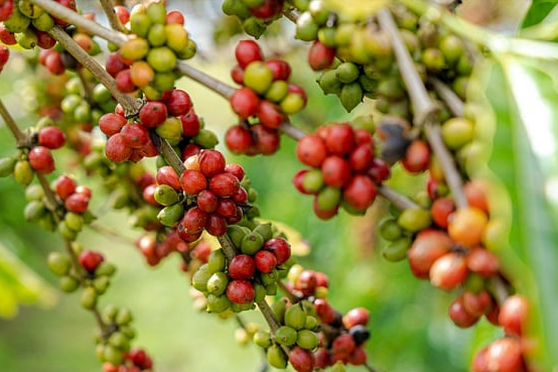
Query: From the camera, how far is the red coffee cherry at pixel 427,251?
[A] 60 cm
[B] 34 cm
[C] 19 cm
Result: B
